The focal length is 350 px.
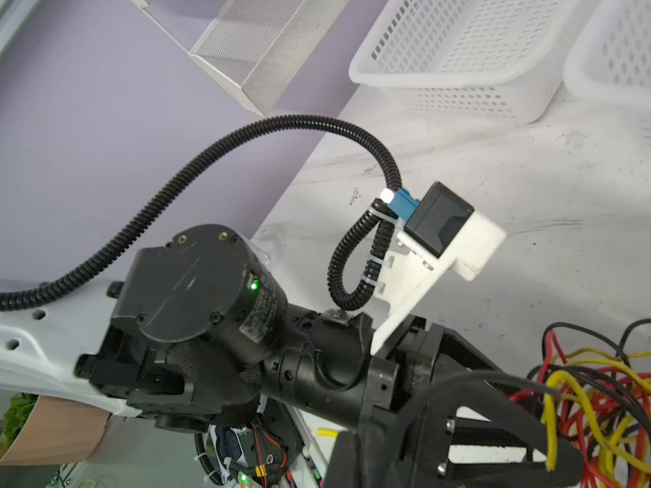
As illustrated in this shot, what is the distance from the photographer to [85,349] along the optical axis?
0.209 m

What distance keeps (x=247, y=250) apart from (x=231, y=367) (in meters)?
0.053

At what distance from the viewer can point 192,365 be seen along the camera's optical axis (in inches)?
6.09

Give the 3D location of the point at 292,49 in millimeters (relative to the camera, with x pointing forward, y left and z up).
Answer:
(460, 40, 238)

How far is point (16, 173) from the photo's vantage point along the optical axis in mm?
502

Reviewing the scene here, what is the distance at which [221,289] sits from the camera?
0.501 ft

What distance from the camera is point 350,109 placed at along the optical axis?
2.035 ft

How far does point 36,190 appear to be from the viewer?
1.701 feet

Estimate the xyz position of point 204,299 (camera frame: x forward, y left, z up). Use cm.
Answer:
(15.2, 5.1, -2.2)

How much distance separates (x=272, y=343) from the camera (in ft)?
0.595

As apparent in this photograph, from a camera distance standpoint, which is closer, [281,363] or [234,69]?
[281,363]

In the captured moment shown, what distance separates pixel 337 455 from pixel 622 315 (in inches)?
10.72

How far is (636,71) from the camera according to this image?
0.858ft

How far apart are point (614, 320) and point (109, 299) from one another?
34.9cm

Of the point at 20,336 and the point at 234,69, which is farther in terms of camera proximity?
the point at 234,69

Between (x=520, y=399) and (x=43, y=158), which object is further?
(x=43, y=158)

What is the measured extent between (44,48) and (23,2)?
4.6cm

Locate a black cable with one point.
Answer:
(472, 373)
